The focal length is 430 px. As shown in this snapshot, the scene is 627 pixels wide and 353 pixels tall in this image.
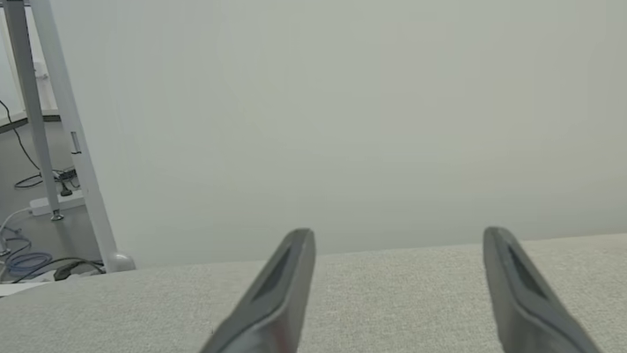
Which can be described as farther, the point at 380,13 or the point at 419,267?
the point at 380,13

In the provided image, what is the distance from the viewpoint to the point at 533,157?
0.67 metres

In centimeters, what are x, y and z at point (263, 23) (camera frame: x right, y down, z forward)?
(-6.6, -21.6, 64.4)

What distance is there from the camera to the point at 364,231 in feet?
2.46

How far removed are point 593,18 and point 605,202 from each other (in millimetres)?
314

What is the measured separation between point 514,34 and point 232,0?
0.41 metres

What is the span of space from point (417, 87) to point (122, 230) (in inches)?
21.78

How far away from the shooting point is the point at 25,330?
1.384ft

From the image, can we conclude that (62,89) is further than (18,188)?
No

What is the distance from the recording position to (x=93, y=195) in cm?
76.7

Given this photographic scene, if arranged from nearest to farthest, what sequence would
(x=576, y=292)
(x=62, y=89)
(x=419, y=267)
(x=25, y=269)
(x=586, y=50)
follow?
(x=576, y=292)
(x=419, y=267)
(x=586, y=50)
(x=62, y=89)
(x=25, y=269)

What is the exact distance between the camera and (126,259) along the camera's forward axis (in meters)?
0.81

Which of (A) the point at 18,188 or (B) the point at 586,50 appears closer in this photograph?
(B) the point at 586,50

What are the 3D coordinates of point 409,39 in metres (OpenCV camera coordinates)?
(0.142, -0.201, 0.630)

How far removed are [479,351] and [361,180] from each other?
0.43 meters

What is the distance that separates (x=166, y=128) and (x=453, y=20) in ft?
1.52

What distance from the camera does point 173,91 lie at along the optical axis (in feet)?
2.27

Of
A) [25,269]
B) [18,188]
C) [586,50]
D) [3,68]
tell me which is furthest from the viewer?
[3,68]

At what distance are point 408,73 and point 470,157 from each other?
0.563 feet

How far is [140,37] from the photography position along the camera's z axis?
669mm

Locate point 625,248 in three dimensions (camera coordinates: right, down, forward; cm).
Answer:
(37.3, 8.4, 45.7)

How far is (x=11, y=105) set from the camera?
2.69 m

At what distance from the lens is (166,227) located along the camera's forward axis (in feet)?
2.56
